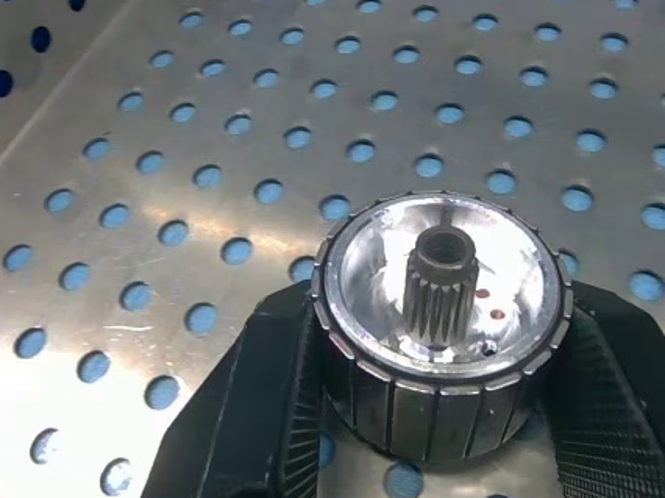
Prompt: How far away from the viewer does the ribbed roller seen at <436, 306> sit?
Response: 8 cm

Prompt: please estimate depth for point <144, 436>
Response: 11 cm

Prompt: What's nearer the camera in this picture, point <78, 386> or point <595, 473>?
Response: point <595, 473>

